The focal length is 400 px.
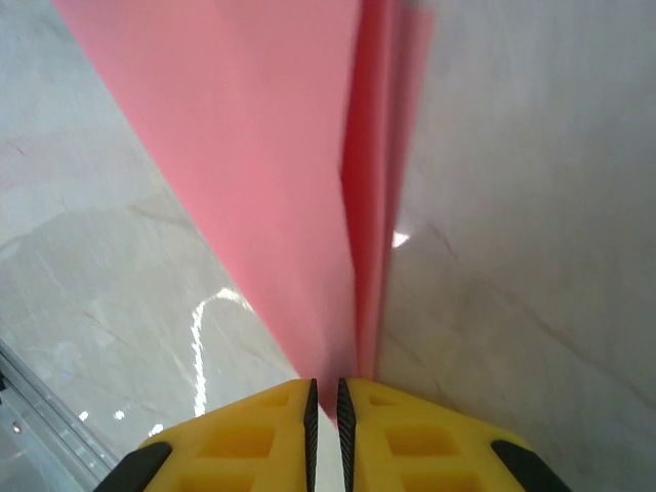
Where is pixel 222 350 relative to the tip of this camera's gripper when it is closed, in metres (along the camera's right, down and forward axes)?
(-0.031, -0.005, 0.024)

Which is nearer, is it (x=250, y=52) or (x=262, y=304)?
(x=250, y=52)

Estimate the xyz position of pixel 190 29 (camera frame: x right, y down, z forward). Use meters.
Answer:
(-0.026, -0.042, 0.077)

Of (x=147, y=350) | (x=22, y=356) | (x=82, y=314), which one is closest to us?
(x=147, y=350)

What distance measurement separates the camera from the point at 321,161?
7.1cm

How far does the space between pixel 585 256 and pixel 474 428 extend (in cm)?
3.2

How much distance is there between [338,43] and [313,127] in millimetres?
14

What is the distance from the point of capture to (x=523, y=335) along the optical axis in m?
0.07

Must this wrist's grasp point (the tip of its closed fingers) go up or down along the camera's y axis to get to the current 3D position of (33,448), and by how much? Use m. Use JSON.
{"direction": "down", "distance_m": 0.130}

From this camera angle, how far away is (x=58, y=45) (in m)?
0.11

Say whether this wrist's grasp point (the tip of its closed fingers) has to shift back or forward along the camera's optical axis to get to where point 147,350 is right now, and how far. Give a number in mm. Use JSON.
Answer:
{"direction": "forward", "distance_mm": 53}

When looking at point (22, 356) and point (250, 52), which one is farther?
point (22, 356)

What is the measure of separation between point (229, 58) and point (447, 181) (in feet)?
0.15

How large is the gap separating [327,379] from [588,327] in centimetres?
5.2

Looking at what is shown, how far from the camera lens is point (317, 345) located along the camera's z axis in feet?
0.29

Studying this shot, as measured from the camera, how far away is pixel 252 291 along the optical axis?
98 millimetres

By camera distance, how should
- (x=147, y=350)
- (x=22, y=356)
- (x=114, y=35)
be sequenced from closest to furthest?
(x=114, y=35) < (x=147, y=350) < (x=22, y=356)

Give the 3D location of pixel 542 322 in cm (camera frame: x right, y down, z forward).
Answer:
(3.4, 1.2, 6.2)

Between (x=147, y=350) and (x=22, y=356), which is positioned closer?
(x=147, y=350)

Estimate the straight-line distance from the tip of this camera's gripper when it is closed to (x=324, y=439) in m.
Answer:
0.02

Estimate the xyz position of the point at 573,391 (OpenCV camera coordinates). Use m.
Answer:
(0.040, 0.023, 0.063)

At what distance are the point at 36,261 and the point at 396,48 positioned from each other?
0.19 meters

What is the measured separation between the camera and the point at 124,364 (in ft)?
0.53

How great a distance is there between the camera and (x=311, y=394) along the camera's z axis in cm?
8.3

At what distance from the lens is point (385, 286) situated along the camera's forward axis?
7.7cm

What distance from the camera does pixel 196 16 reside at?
7.6 centimetres
